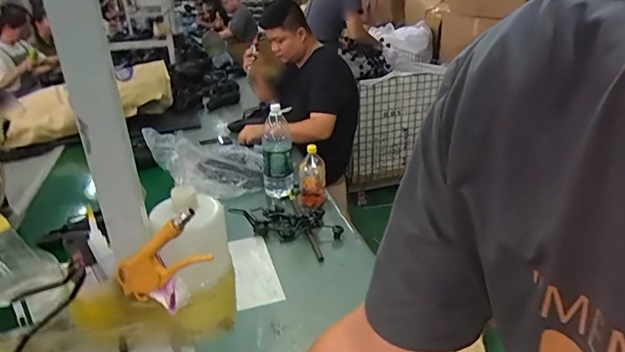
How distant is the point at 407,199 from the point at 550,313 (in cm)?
13.5

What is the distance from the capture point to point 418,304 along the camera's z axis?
33.5 cm

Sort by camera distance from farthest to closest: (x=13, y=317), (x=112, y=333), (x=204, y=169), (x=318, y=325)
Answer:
(x=204, y=169), (x=318, y=325), (x=112, y=333), (x=13, y=317)

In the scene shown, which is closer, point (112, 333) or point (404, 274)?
point (404, 274)

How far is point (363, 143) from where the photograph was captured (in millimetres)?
2539

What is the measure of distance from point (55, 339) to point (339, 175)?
64.77 inches

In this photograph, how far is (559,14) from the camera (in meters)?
0.239

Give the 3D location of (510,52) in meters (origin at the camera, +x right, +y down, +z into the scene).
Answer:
(0.120, -0.075, 0.258)

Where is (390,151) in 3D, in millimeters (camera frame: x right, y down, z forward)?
(488, -151, 2637)

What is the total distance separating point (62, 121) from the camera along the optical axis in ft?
7.017

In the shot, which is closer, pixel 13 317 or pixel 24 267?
pixel 13 317

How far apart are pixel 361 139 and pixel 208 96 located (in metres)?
0.957

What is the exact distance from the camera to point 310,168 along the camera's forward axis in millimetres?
1367

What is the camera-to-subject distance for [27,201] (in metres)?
1.579

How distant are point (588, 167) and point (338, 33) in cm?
257.0

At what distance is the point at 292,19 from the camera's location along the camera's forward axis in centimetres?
183.6

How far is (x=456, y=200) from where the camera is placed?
28.9cm

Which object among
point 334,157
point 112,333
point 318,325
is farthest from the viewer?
point 334,157

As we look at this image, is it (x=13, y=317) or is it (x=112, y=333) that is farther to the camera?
(x=112, y=333)

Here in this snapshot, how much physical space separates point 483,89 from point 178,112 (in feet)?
7.367

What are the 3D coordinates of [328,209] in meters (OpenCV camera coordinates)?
(0.051, 0.106, 1.355)

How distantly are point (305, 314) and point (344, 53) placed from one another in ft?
6.818

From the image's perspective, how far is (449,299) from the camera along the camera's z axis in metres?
0.334
